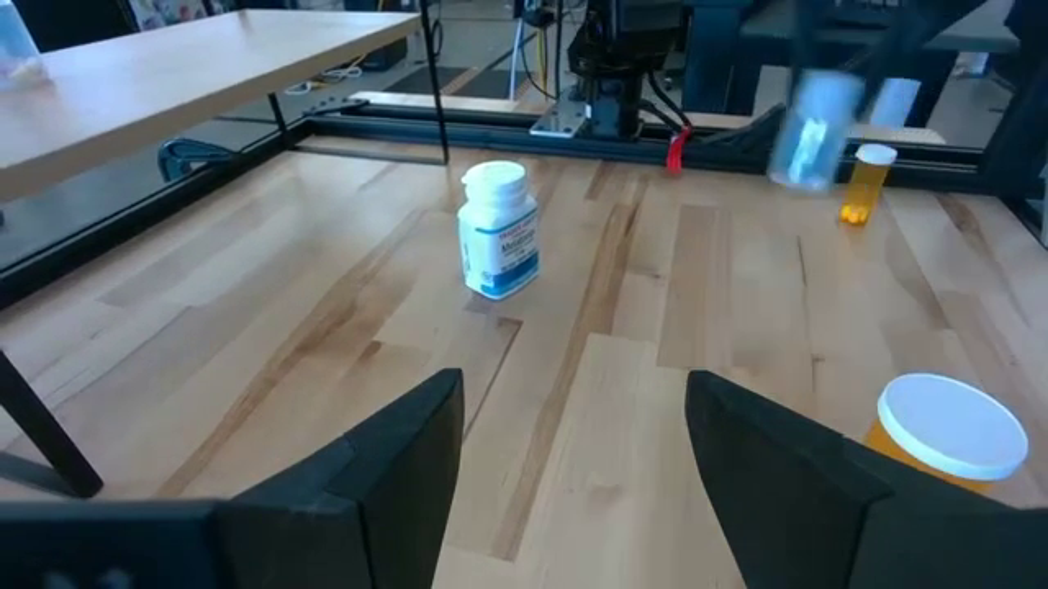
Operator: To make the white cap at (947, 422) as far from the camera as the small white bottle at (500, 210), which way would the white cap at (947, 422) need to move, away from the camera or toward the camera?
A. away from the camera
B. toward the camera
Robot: A. away from the camera
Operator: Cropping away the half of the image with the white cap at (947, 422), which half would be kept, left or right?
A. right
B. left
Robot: B. left
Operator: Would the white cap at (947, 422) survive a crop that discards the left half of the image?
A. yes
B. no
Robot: A. yes
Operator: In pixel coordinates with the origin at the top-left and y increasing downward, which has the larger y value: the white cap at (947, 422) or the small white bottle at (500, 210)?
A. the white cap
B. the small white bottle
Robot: A. the white cap
